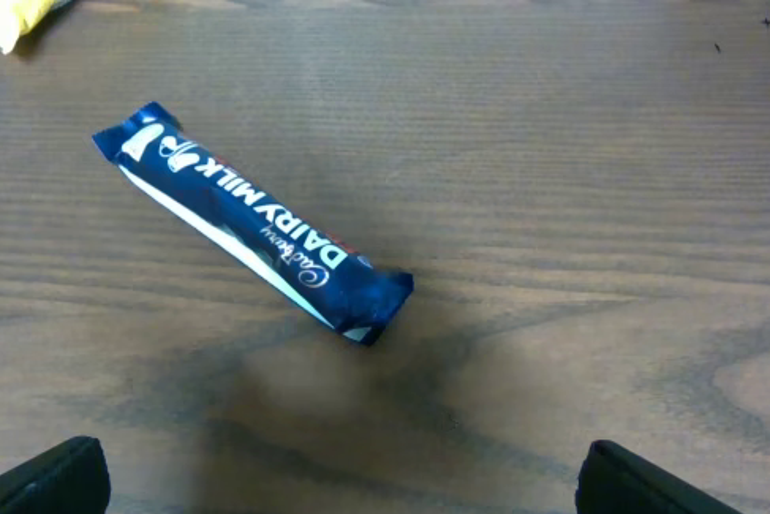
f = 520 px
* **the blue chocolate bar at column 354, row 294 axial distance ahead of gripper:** 3.9 inches
